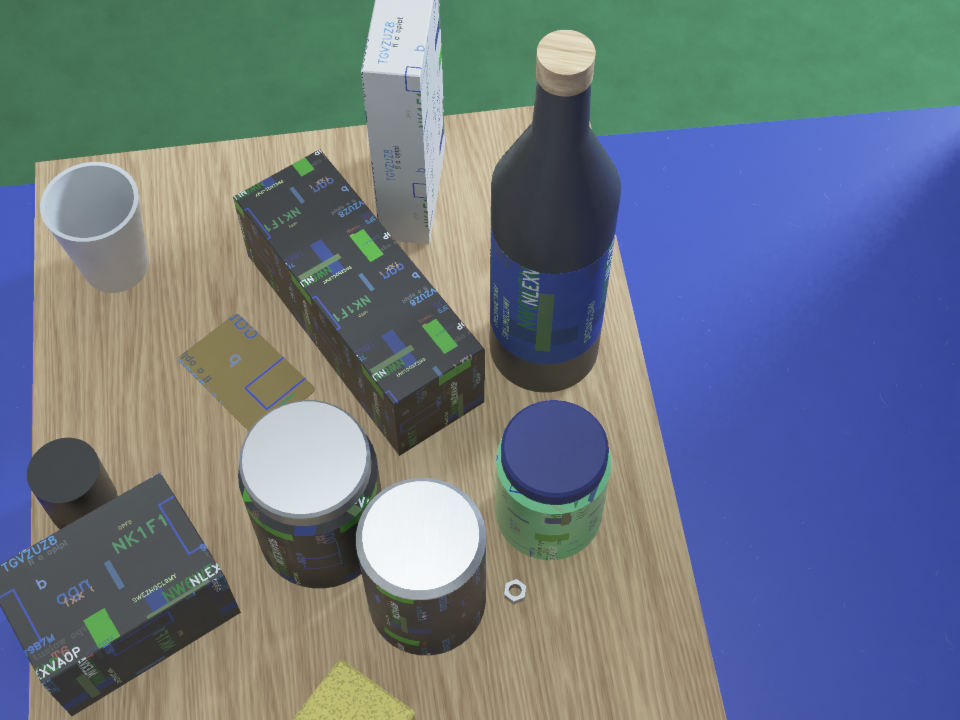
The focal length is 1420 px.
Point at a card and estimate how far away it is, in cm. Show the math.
Position in the image: (244, 371)
Edge pixels: (219, 401), (272, 347)
Size in pixels = sqrt((272 - 219)**2 + (401 - 347)**2) = 76 px
Physical size ~ 5.3 cm
Distance from the camera = focal length * physical size / size in pixels = 1420 * 5.3 / 76 = 99.0 cm
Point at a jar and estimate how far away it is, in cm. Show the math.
Position in the image: (551, 479)
Edge pixels: (496, 478), (608, 481)
Size in pixels = sqrt((608 - 496)**2 + (481 - 478)**2) = 112 px
Physical size ~ 6.7 cm
Distance from the camera = focal length * physical size / size in pixels = 1420 * 6.7 / 112 = 84.9 cm
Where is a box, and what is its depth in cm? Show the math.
Position in the image: (362, 301)
Edge pixels: (270, 176), (455, 420)
Size in pixels = sqrt((455 - 270)**2 + (420 - 176)**2) = 306 px
Physical size ~ 20.9 cm
Distance from the camera = focal length * physical size / size in pixels = 1420 * 20.9 / 306 = 97.0 cm
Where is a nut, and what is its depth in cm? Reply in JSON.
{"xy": [515, 585], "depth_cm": 90.0}
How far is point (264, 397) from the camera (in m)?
0.97
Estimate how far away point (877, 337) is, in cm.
99.3
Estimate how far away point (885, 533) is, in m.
0.92
